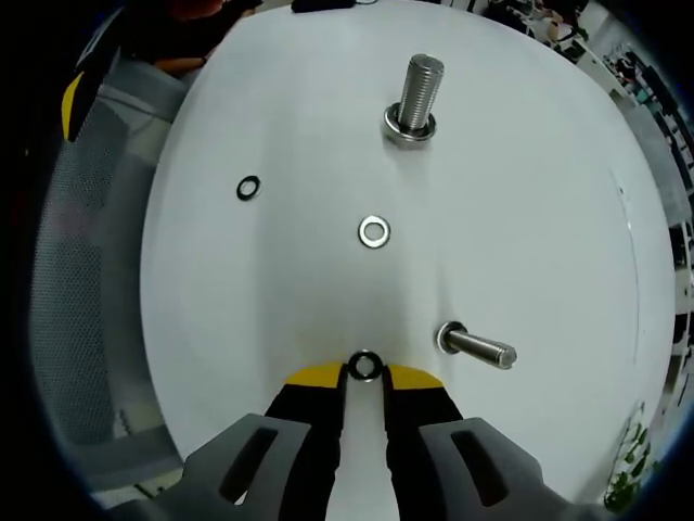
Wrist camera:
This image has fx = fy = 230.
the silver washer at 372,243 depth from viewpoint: 0.130 m
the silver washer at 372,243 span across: 0.019 m
